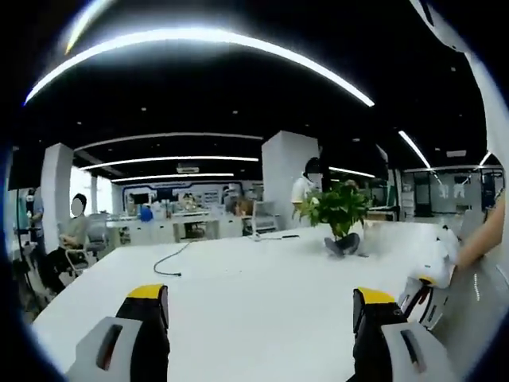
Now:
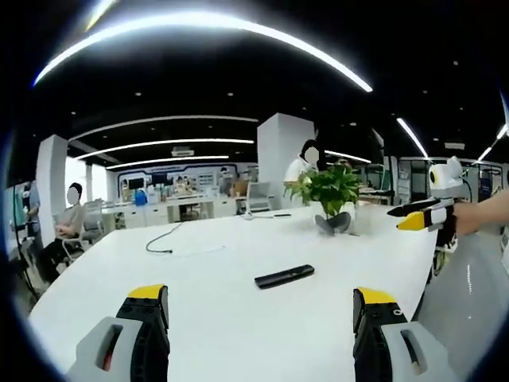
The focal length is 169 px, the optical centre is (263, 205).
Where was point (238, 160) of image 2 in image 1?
[243, 178]
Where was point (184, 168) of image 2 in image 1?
[190, 185]
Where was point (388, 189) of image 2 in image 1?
[393, 205]
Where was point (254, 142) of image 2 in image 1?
[258, 159]
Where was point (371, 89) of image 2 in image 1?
[372, 103]
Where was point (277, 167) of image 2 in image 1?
[281, 185]
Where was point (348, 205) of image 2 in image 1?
[357, 226]
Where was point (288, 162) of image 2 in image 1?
[292, 181]
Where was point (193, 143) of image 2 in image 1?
[198, 160]
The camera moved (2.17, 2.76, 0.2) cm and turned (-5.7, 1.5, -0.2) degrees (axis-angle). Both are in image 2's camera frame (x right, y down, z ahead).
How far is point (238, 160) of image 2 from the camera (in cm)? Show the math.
Match in image 1: (243, 178)
Lens distortion: small
Corrected for the turn = (243, 178) rotated by (5.7, -1.5, 0.2) degrees = (238, 160)
Shift in x = 238 - 238 = 0 px, too small to triangulate
Estimated depth ≈ 495.7 cm
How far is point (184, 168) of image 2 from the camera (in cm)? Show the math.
Match in image 1: (190, 185)
Lens distortion: too large to triangulate
Estimated depth ≈ 448.1 cm
